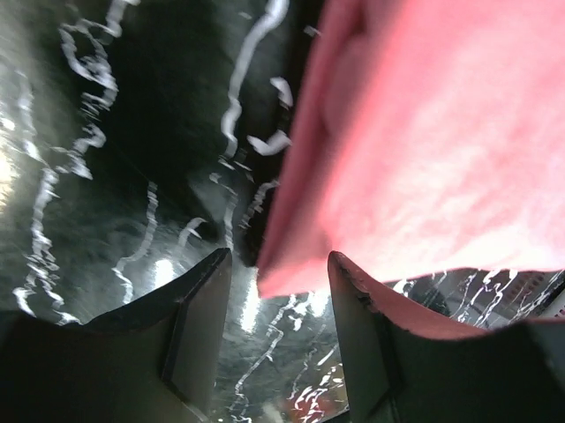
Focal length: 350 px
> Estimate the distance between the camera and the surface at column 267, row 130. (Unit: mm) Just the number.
132
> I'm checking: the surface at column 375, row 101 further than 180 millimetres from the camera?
no
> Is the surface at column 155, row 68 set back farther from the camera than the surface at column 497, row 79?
no
